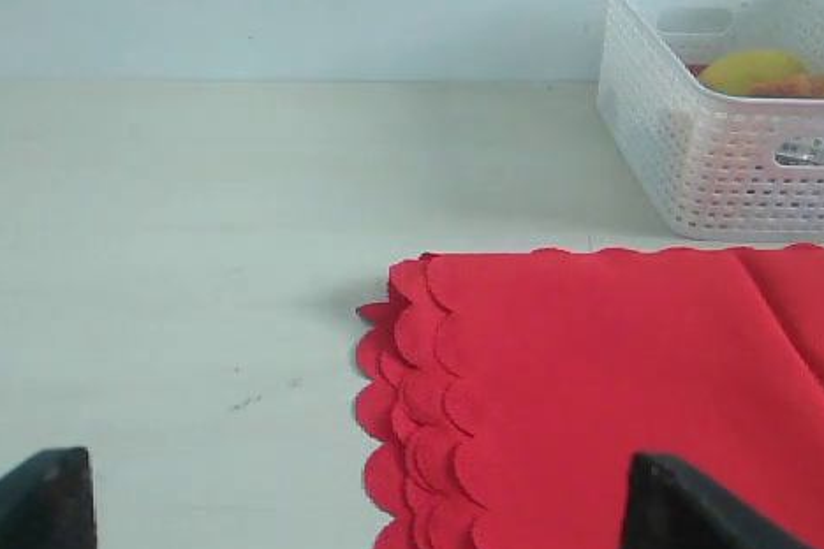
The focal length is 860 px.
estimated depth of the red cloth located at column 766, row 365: 39 cm
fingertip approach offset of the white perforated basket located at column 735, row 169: 35 cm
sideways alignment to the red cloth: Right: 18 cm
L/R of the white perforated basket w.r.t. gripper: Right
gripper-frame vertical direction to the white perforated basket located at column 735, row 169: Down
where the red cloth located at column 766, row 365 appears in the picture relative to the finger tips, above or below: Above
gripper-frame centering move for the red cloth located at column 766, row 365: Right: 18 cm and down: 10 cm
